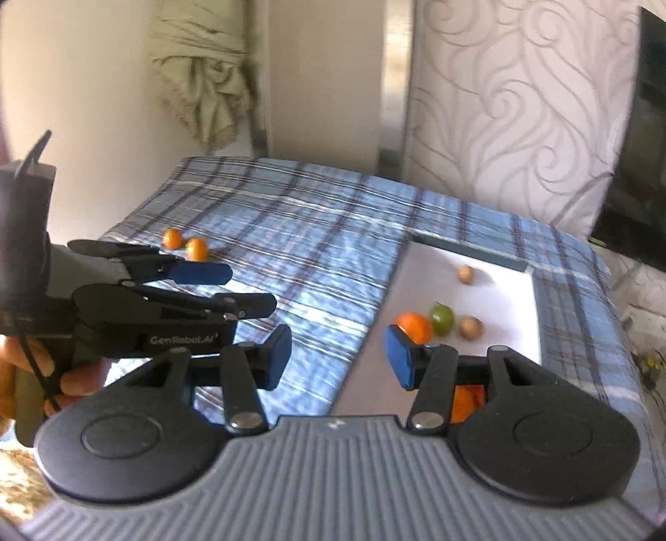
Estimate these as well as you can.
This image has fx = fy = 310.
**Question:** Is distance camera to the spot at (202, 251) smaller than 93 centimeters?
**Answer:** Yes

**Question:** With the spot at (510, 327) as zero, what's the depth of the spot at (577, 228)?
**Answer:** By about 26.3 centimeters.

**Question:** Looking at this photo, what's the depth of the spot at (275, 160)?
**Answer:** Roughly 60.3 centimeters from the viewpoint.

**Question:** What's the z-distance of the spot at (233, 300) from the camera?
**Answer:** Roughly 17.7 centimeters.

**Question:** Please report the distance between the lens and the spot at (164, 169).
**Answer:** Depth: 66.0 centimeters.

